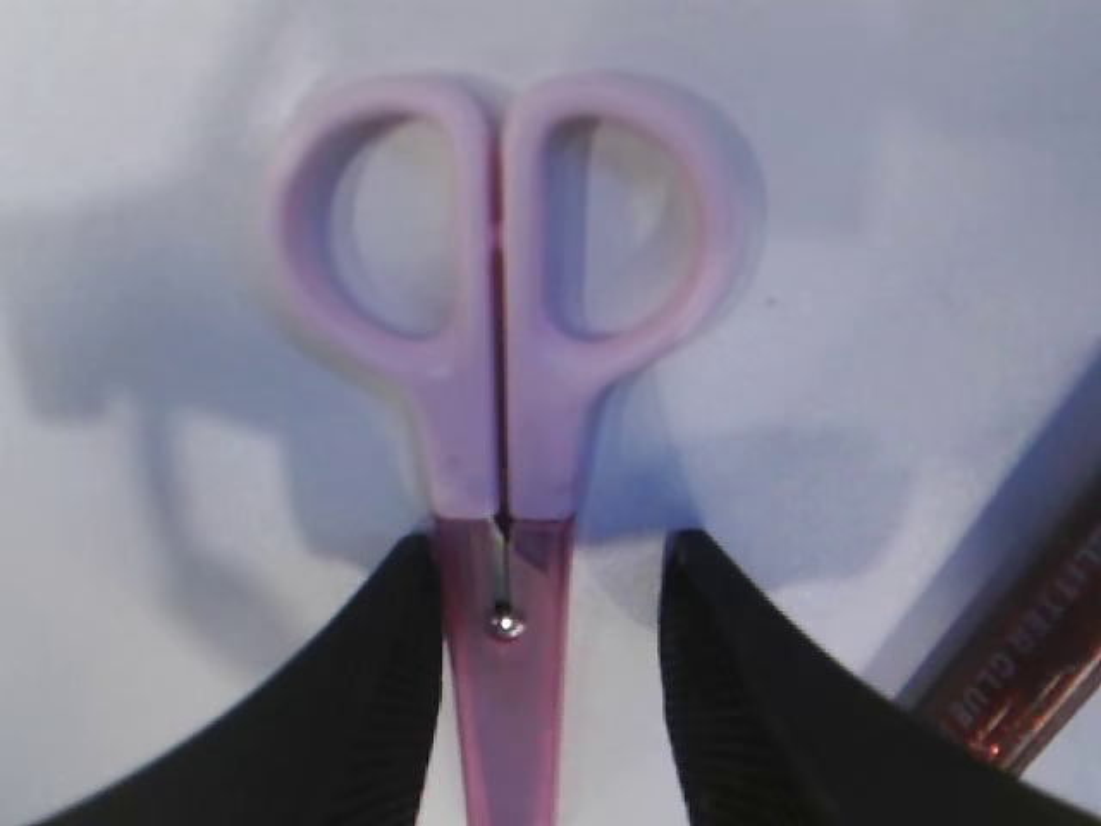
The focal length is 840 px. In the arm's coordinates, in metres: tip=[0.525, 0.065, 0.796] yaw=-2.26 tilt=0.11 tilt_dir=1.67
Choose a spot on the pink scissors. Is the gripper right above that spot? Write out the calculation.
Pink scissors: at (508, 432)
Where the gripper would land: (545, 557)
Offset right in the image ≈ -0.006 m
Offset up in the image ≈ 0.023 m
Image right, in the arm's axes = (cos(yaw), sin(yaw)) = (cos(-2.26), sin(-2.26)) = (-0.636, -0.772)
Image up, in the arm's axes = (-sin(yaw), cos(yaw)) = (0.772, -0.636)
Move = offset right × image right + offset up × image up = -0.006 × (-0.636, -0.772) + 0.023 × (0.772, -0.636) = (0.022, -0.010) m
New position = tip + move = (0.525, 0.065) + (0.022, -0.010) = (0.547, 0.055) m
Distance to move = √(0.022² + (-0.010)²) = 0.024 m
Lined up (within 0.02 m)? 0.024 ≥ 0.02, so no
